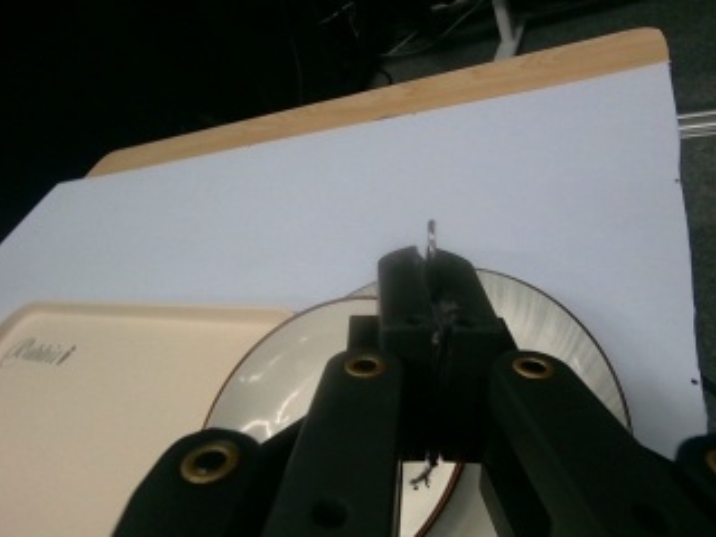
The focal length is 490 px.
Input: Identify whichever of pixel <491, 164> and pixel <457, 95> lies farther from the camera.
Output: pixel <457, 95>
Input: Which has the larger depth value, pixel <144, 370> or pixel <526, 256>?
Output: pixel <144, 370>
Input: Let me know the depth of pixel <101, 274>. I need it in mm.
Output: 497
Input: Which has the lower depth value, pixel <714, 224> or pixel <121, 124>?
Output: pixel <714, 224>
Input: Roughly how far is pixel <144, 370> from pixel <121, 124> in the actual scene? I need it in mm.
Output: 1019
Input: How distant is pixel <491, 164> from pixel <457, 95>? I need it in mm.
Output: 148
